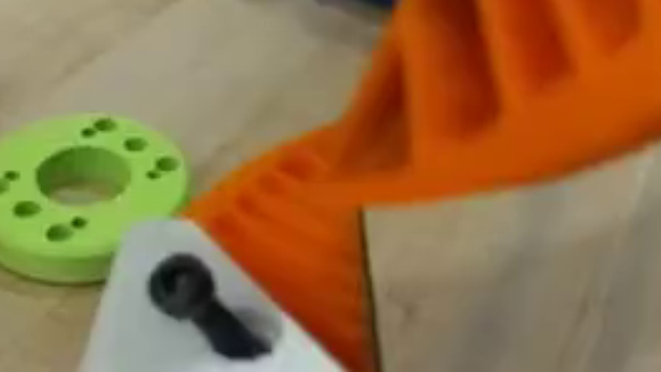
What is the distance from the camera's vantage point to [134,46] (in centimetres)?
48.4

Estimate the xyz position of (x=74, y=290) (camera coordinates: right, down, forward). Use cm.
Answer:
(-9.7, 3.9, 35.4)

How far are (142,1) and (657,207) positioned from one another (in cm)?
30.1

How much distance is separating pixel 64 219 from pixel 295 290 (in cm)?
23.3

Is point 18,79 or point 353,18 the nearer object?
point 18,79

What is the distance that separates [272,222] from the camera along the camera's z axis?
153mm

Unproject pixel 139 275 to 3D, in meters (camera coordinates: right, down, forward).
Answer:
(-0.028, 0.013, 0.136)

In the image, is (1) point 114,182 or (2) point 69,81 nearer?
(1) point 114,182

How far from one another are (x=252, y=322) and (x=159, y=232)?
0.086ft

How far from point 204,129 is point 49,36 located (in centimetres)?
11.1

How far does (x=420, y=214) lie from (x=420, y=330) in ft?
0.221

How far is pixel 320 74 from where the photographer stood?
1.595ft

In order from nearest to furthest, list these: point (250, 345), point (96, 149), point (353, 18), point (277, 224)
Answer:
1. point (250, 345)
2. point (277, 224)
3. point (96, 149)
4. point (353, 18)

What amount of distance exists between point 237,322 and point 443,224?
290mm

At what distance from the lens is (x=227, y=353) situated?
12.2 cm

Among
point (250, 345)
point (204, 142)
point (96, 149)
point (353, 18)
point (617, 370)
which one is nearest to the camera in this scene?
point (250, 345)

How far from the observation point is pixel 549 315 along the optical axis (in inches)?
14.63

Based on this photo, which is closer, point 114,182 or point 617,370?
point 617,370

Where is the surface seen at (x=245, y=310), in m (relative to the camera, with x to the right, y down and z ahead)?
(-0.012, 0.017, 0.130)

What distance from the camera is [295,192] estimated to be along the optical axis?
0.159 metres

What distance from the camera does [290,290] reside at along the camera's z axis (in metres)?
0.142

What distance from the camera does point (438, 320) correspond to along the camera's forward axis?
36.4cm

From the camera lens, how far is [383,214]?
0.406 m
